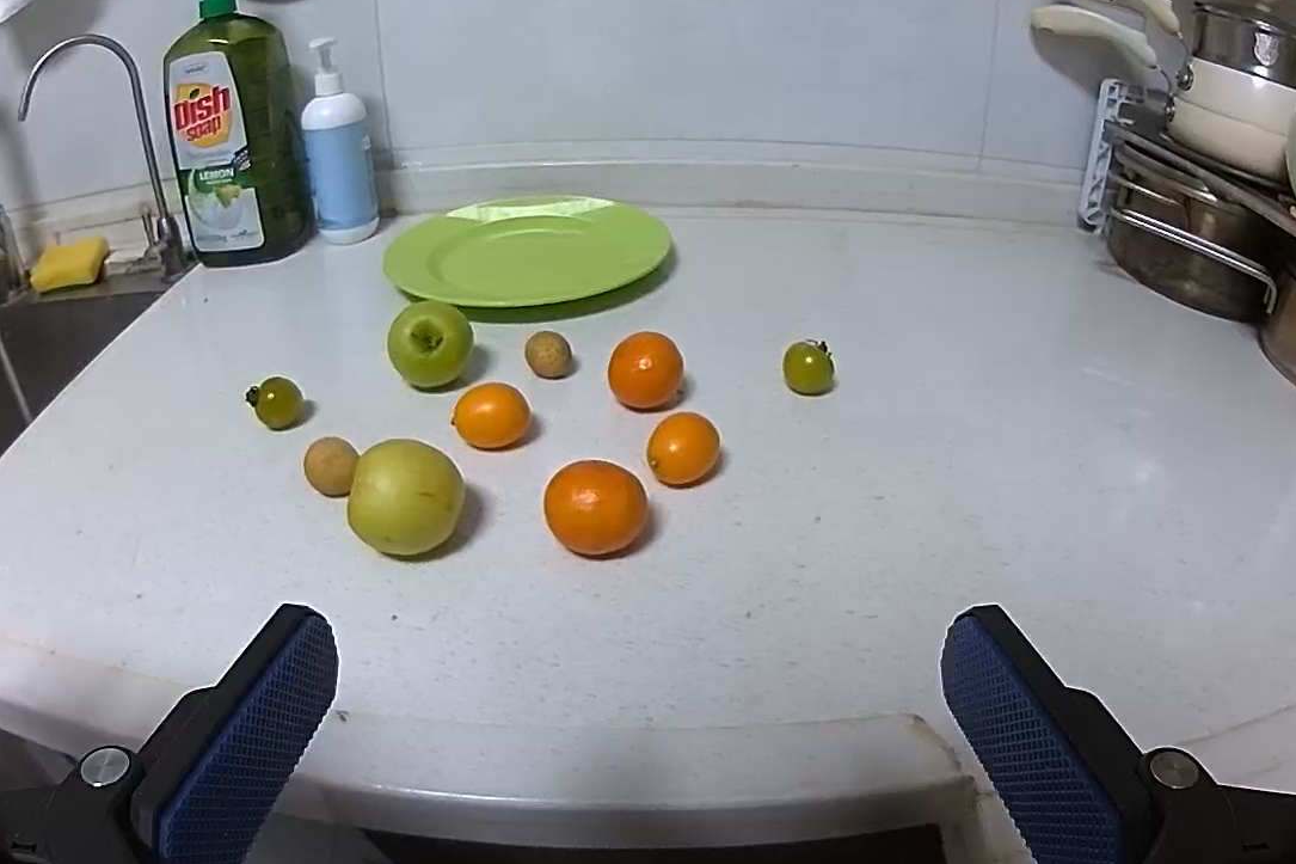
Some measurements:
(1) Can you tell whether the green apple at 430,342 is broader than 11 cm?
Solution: No.
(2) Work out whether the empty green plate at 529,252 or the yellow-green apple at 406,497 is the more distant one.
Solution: The empty green plate.
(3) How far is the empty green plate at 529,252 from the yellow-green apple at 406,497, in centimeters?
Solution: 33.8 cm.
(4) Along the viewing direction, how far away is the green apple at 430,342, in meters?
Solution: 0.401 m.
